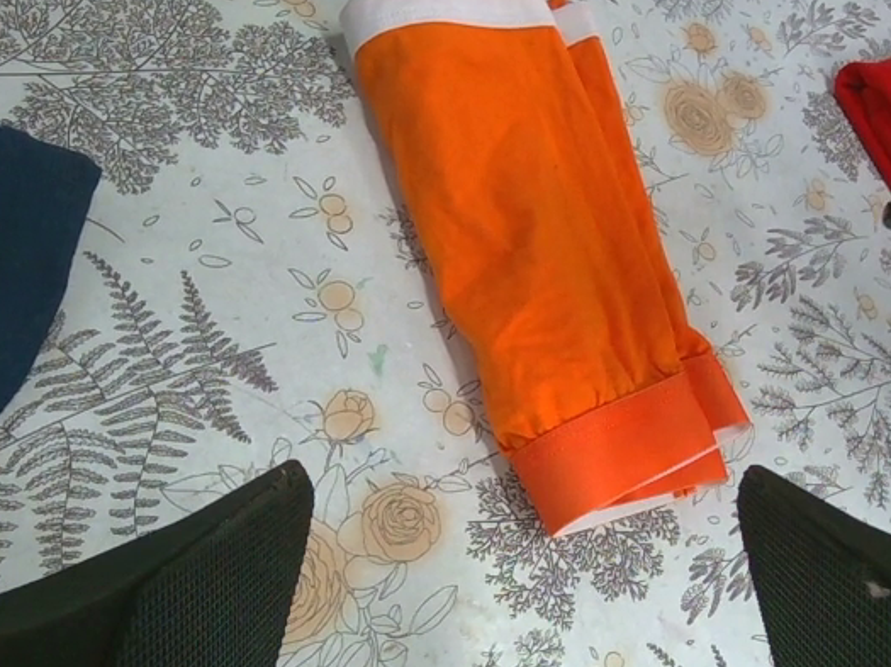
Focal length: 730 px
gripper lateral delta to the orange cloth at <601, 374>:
24 mm to the right.
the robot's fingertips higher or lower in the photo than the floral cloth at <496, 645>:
Higher.
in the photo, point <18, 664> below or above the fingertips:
Below.
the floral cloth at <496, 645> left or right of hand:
Left.
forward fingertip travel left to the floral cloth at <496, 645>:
8 mm.
